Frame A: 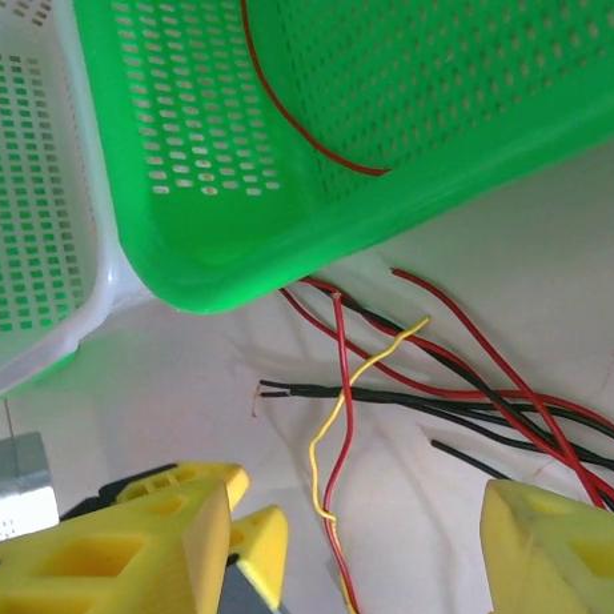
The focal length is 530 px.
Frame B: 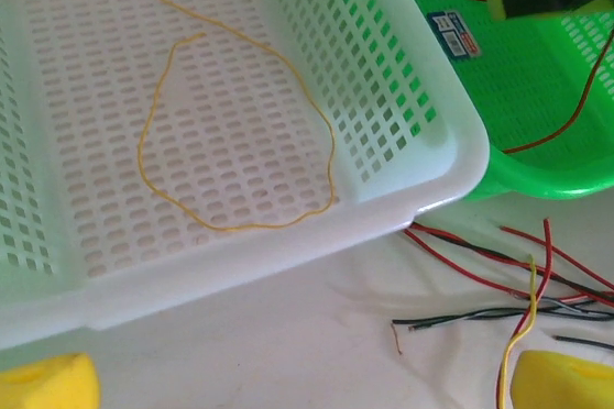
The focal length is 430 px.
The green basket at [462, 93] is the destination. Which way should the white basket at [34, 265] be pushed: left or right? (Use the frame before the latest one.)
Right.

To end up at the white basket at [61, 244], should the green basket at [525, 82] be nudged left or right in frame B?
Left.

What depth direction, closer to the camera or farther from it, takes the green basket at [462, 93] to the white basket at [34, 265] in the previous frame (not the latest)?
Farther.

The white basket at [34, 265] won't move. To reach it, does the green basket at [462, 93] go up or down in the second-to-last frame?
Down.

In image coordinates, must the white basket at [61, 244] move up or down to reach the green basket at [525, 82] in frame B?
Up.

